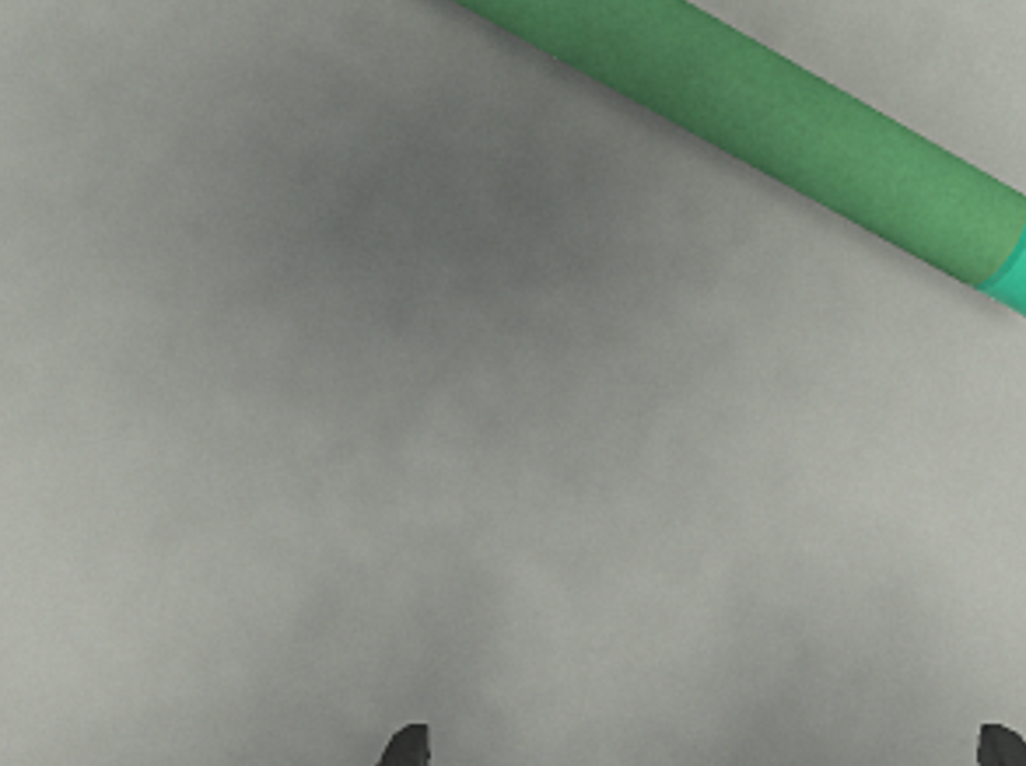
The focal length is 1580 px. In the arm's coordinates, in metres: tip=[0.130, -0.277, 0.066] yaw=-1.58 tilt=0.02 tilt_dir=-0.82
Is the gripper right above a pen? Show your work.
Pen: pixel (698, 71)
Where the gripper would land: (656, 396)
Error right in the picture ≈ 0.003 m
Error up in the picture ≈ 0.039 m
Picture right, in the arm's axes = (cos(yaw), sin(yaw)) = (cos(-1.58), sin(-1.58)) = (-0.009, -1.000)
Picture up, in the arm's axes = (-sin(yaw), cos(yaw)) = (1.000, -0.009)
Move = error right × picture right + error up × picture up = 0.003 × (-0.009, -1.000) + 0.039 × (1.000, -0.009) = (0.039, -0.003) m
New position = tip + move = (0.130, -0.277) + (0.039, -0.003) = (0.169, -0.280) m
Length of the move = √(0.039² + (-0.003)²) = 0.039 m
Lined up (within 0.02 m)? 0.039 ≥ 0.02, so no
